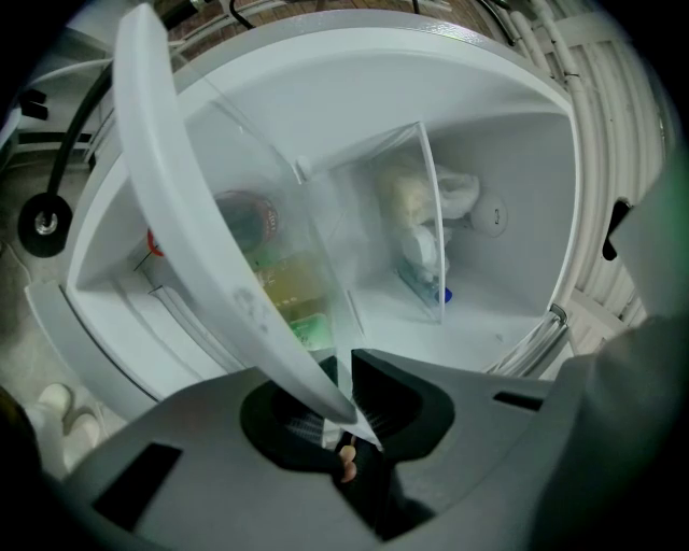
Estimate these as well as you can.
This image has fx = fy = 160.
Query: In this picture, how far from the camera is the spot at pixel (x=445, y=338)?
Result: 32 cm
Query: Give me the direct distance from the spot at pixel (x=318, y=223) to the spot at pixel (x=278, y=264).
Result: 25 cm
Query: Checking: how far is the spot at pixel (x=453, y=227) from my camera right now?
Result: 46 cm
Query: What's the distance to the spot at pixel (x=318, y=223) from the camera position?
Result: 48 cm
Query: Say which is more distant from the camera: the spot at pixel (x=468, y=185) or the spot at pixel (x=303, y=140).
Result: the spot at pixel (x=468, y=185)
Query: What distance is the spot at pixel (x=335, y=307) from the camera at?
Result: 54 cm
